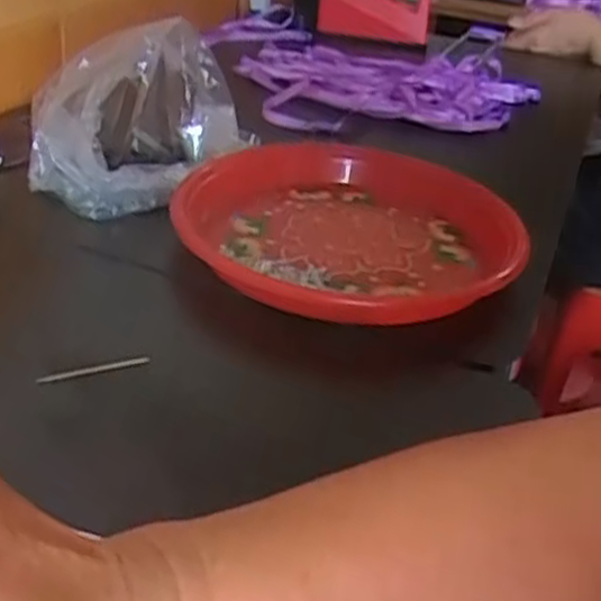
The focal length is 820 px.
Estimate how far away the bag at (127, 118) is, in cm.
59.7
